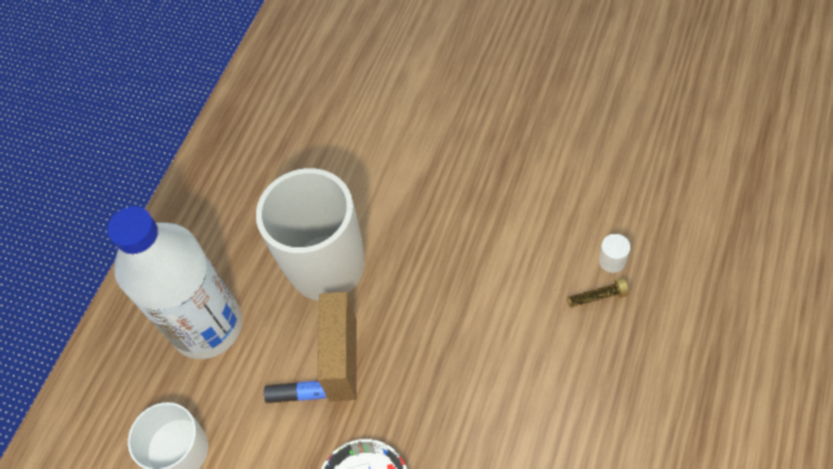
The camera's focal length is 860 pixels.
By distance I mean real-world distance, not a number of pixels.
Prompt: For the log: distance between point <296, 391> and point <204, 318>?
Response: 9.1cm

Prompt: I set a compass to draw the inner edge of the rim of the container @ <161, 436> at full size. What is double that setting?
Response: 4.9cm

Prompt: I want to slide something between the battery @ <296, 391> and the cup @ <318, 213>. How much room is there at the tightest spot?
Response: 7.2cm

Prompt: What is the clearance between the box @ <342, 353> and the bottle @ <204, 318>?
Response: 7.5cm

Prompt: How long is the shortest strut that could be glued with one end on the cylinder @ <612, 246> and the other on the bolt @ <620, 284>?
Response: 1.0cm

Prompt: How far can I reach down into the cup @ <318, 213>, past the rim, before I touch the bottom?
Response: 9.4cm

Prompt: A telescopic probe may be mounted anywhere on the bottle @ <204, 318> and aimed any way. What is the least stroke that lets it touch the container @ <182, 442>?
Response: 5.0cm

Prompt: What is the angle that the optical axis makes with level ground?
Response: 61 degrees

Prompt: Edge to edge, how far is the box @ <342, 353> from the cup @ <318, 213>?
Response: 1.4cm

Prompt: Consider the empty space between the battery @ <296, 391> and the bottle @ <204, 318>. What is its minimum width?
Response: 5.1cm

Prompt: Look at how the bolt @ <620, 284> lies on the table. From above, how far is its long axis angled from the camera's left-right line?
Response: 14 degrees

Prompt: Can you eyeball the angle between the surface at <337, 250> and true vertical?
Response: 1 degree

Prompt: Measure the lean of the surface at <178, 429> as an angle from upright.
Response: 90 degrees

